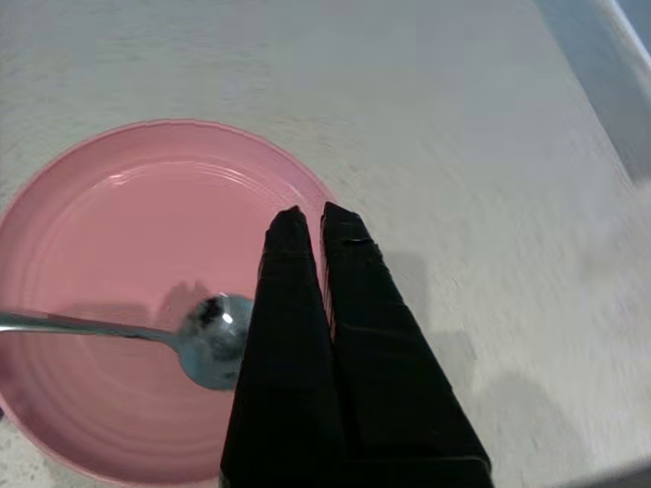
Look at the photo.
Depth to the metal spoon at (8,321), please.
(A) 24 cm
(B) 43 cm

(A)

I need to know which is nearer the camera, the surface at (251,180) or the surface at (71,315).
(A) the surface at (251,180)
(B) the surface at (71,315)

(B)

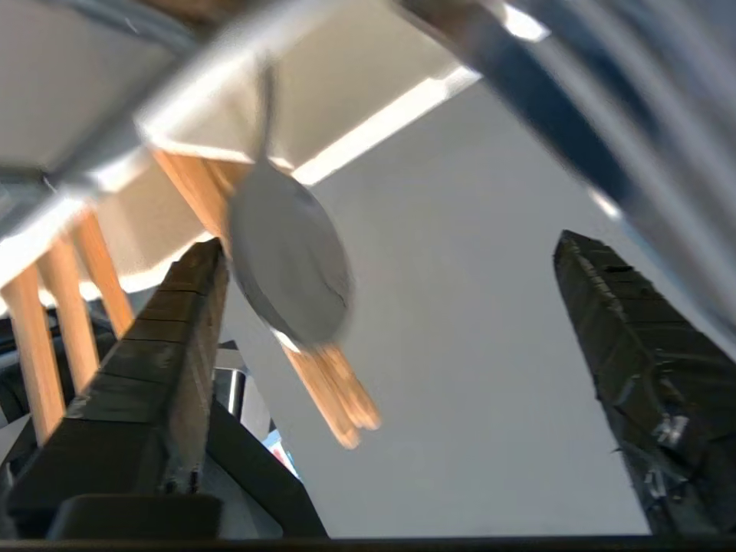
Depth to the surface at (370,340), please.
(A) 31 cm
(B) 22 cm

(B)

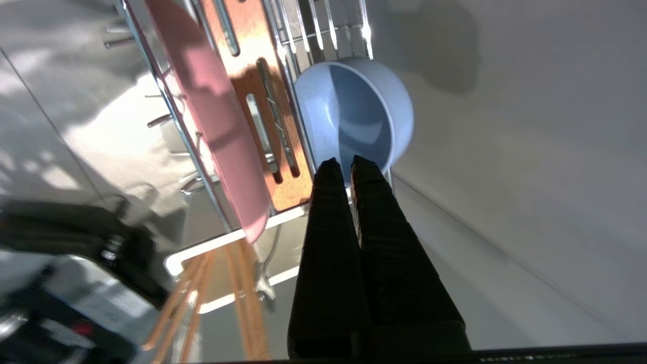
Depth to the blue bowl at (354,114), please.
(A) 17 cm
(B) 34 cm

(B)

